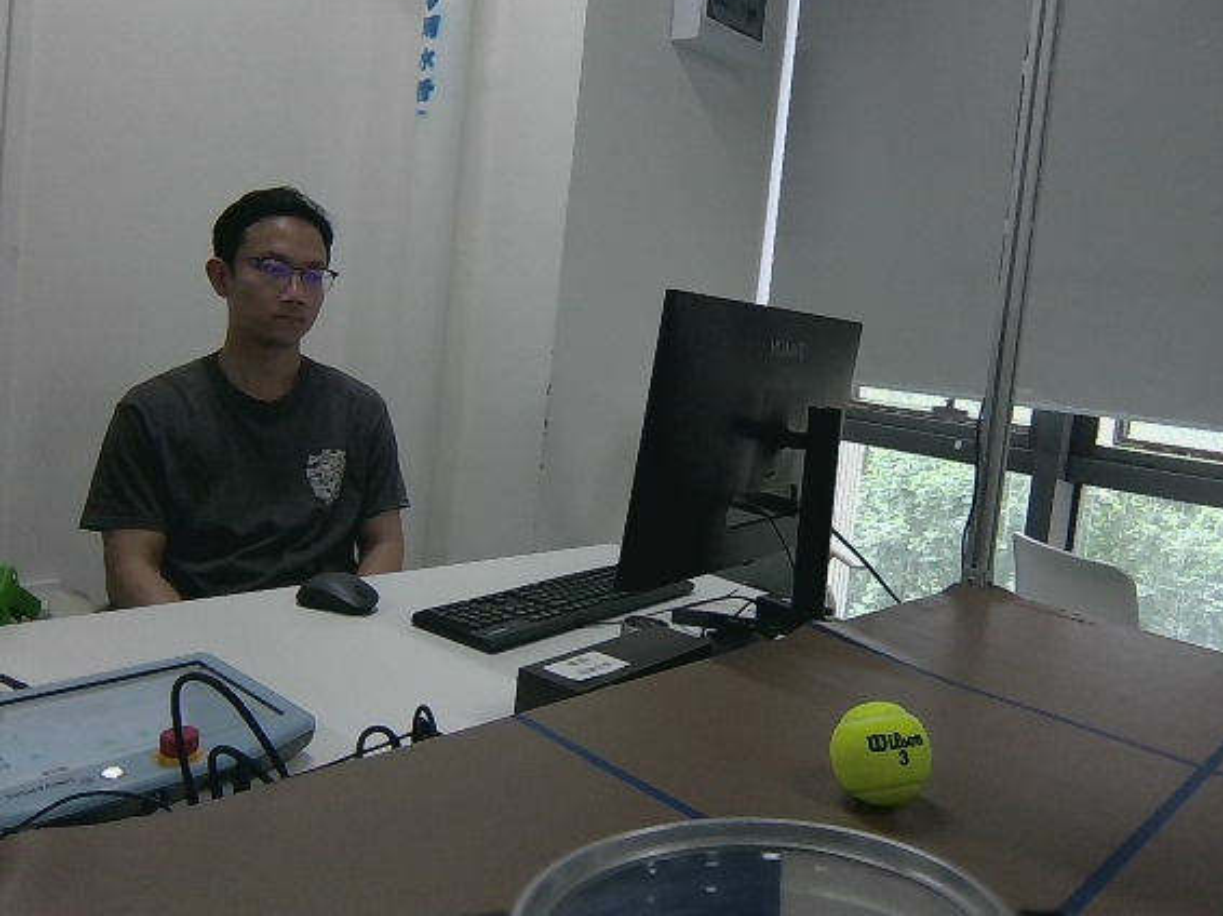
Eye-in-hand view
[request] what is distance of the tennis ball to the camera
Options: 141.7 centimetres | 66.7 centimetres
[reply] 66.7 centimetres
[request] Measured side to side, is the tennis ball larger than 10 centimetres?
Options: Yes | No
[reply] No
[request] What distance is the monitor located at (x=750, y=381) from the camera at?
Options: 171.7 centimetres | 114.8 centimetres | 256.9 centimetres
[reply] 114.8 centimetres
